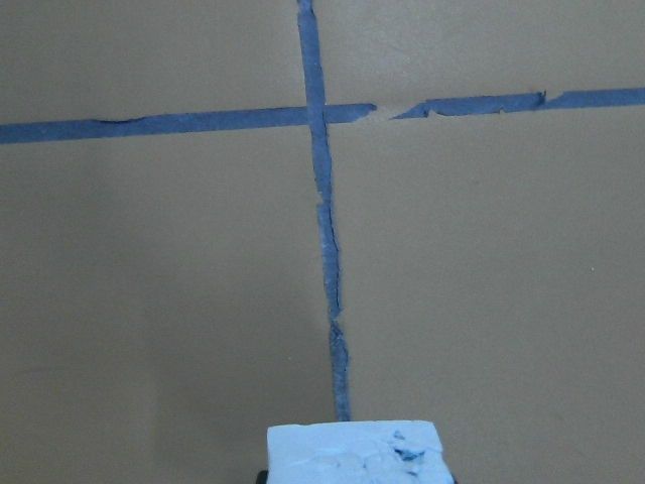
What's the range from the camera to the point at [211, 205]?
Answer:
~23.5cm
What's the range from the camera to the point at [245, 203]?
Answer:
~23.6cm
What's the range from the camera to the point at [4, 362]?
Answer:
~21.7cm
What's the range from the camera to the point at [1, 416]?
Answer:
~21.4cm
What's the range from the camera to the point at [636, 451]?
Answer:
~24.0cm
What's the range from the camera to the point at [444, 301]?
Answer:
~24.0cm
